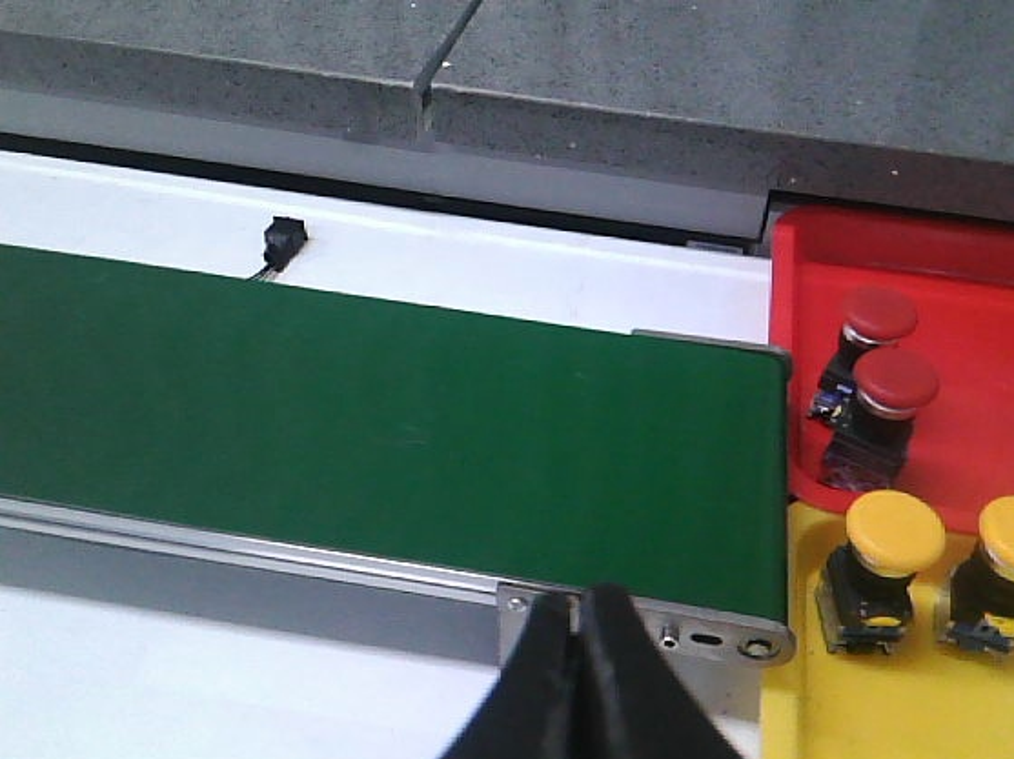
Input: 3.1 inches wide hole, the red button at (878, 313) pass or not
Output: yes
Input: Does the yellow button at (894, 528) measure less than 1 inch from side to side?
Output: no
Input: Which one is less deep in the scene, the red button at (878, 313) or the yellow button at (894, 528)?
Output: yellow button
